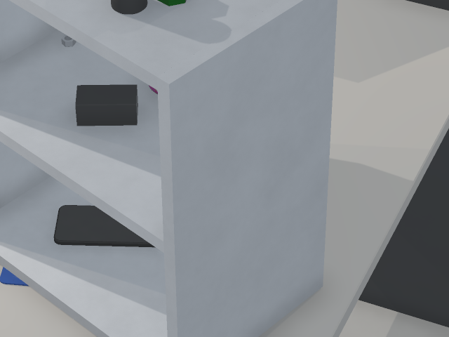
Operator: Can you tell if the box at x=106, y=104 is more than 5 meters away from the camera?
1: Yes
2: No
Robot: 2
Operator: Tell me if point x=330, y=177 is beyond 1 meter from the camera.
1: No
2: Yes
Robot: 2
Operator: Need depth of point x=34, y=176 from the camera.
1: 3.08 meters
2: 4.34 meters
3: 1.55 meters
4: 2.18 meters
Robot: 4
Operator: What is the depth value of point x=238, y=220?
1: 0.20 meters
2: 0.88 meters
3: 0.42 meters
4: 1.83 meters
Robot: 4
Operator: Looking at this photo, would you say point x=184, y=119 is nearer to the camera than point x=36, y=336?
1: No
2: Yes
Robot: 2
Operator: Need depth of point x=52, y=216 from the camera.
1: 1.48 meters
2: 2.15 meters
3: 3.10 meters
4: 1.03 meters
Robot: 2
Operator: Let me know whether point x=132, y=245 is farther from the camera than 5 meters.
1: Yes
2: No
Robot: 2
